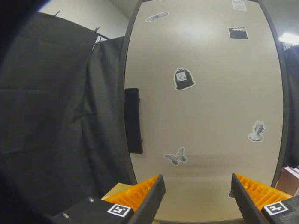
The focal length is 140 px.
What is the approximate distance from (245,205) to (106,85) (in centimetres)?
135.5

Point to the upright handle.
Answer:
[132, 121]

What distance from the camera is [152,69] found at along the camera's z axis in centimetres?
28.3

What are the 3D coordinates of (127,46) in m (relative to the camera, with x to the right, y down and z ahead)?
(-0.067, -0.174, 0.302)

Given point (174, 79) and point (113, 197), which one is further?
point (174, 79)

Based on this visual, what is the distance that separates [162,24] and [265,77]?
272mm

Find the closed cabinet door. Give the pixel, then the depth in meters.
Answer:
(205, 107), 0.251 meters

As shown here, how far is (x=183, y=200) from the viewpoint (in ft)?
0.908

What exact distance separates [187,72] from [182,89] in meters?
0.041

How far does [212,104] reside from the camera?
0.806 feet

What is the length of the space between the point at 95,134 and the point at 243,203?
1256mm

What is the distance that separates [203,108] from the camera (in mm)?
252

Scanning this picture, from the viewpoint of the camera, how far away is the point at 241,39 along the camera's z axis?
0.216 m

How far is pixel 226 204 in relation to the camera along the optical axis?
24.2 cm

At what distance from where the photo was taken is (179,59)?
0.264 meters

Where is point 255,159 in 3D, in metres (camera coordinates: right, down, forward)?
(0.213, 0.119, 0.218)

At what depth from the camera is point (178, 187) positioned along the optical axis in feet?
0.911
